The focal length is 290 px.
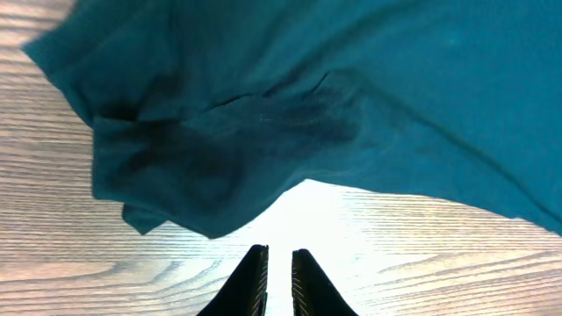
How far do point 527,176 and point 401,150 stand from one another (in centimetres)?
11.0

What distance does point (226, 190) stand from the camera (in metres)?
0.178

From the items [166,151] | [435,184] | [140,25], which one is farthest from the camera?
[435,184]

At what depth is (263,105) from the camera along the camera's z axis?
16.9 cm

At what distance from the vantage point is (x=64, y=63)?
0.476ft

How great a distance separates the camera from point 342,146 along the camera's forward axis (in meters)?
0.180

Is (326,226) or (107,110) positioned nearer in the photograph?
(107,110)

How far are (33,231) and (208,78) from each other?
6.07 inches

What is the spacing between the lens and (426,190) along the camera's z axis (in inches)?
8.22

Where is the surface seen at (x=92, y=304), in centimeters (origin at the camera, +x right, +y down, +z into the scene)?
(-14.5, 11.1, 21.6)

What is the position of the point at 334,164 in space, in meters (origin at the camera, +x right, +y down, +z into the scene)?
(0.034, 0.004, 0.184)

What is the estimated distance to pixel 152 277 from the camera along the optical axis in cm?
21.2

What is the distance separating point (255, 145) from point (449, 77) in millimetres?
127

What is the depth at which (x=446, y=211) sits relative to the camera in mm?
220

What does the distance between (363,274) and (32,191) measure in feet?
0.795

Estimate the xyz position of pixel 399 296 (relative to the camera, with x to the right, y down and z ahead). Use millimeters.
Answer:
(106, 124, 255)

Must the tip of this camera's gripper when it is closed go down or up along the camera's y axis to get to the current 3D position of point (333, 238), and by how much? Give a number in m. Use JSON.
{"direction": "down", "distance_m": 0.027}

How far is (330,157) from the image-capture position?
18.1 cm

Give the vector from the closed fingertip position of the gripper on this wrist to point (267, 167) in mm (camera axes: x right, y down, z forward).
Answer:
(-8, -29, 81)

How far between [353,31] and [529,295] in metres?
0.313

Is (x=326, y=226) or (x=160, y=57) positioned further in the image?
(x=326, y=226)

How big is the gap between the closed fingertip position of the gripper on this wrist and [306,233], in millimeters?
120

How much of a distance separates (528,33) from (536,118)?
6.0 centimetres

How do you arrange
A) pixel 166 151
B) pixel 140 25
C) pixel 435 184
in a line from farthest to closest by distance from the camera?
pixel 435 184
pixel 166 151
pixel 140 25

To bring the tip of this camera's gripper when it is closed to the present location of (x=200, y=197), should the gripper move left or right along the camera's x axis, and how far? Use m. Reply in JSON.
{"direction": "left", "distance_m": 0.049}

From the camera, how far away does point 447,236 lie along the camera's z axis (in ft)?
0.758
